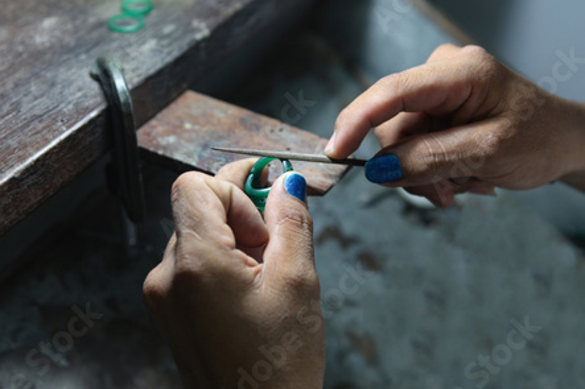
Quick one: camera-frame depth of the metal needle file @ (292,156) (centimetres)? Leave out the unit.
42.7
